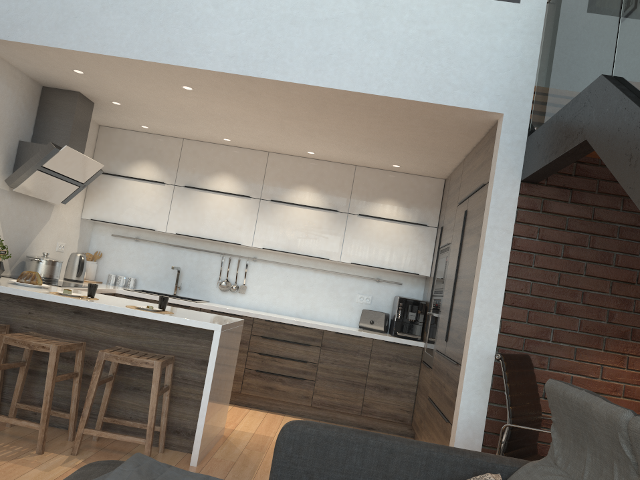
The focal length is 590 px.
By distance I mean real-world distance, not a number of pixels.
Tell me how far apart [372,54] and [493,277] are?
61.1 inches

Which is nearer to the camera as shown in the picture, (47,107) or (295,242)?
(47,107)

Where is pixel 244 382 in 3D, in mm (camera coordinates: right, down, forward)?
(-682, 1289, 5335)

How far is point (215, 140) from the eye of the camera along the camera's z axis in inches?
223

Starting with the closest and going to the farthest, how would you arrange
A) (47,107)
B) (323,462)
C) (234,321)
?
(323,462) < (234,321) < (47,107)

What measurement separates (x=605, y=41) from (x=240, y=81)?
2145mm

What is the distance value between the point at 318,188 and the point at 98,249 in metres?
2.38

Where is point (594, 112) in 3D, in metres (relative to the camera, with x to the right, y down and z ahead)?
(1.18, -0.55, 2.57)

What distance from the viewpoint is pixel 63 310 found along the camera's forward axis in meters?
3.85

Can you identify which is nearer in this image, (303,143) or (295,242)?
(303,143)

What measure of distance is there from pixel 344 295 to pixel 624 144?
3.95 meters

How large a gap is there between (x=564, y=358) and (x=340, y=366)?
2.26 meters

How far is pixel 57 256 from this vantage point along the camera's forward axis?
547 cm

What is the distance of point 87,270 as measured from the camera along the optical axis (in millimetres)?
5898

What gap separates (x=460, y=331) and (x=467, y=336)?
0.73ft

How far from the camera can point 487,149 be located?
12.9 ft

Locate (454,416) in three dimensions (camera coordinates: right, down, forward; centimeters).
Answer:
(81, 106, 358)

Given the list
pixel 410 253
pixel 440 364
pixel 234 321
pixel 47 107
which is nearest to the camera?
pixel 234 321

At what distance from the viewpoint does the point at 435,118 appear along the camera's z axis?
3.94 metres

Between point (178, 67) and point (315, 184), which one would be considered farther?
point (315, 184)

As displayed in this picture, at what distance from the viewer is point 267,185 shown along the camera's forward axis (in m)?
5.76

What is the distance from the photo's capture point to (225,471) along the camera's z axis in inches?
138

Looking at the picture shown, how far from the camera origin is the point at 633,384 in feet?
11.3
